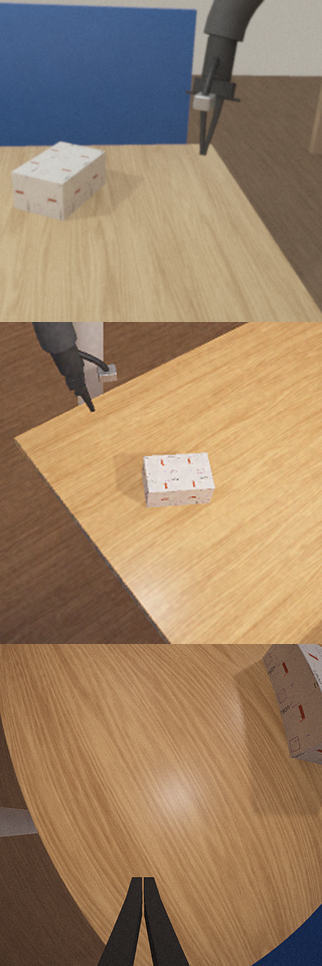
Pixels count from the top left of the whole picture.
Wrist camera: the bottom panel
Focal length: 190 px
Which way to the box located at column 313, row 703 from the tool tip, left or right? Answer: Pretty sure it's right.
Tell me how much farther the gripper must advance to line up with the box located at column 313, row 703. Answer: That'd be 1.6 in.
